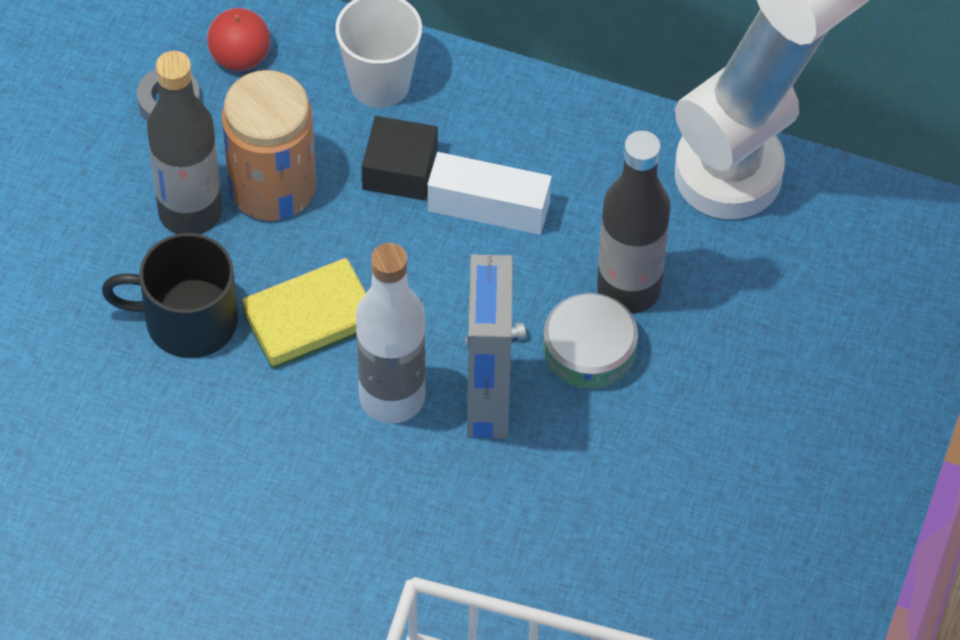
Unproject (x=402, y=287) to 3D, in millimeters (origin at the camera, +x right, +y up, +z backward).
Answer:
(-66, 28, -2817)

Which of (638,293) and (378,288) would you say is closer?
(378,288)

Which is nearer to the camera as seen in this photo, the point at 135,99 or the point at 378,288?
the point at 378,288

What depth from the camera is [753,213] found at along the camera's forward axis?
10.142 ft

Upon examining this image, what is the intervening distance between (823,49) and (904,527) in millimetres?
795

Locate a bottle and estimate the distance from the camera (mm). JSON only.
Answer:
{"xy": [390, 341], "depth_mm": 2857}

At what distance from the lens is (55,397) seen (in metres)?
2.99

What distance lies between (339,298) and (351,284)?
1.8cm

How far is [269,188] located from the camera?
3.04m

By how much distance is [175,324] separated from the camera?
2.96 metres

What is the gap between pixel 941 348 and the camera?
3.02 meters

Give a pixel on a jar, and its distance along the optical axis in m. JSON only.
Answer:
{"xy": [269, 145], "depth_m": 2.982}

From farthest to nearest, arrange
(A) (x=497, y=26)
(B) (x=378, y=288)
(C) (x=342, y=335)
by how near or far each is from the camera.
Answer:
1. (A) (x=497, y=26)
2. (C) (x=342, y=335)
3. (B) (x=378, y=288)

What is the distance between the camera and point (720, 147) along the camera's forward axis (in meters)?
3.00

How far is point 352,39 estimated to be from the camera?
314.0cm

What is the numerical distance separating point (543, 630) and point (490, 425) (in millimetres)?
198

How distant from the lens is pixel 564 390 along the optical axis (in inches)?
118.00

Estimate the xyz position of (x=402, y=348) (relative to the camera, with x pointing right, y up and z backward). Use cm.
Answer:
(-6.7, -2.5, -286.9)

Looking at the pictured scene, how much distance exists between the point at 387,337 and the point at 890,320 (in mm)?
494
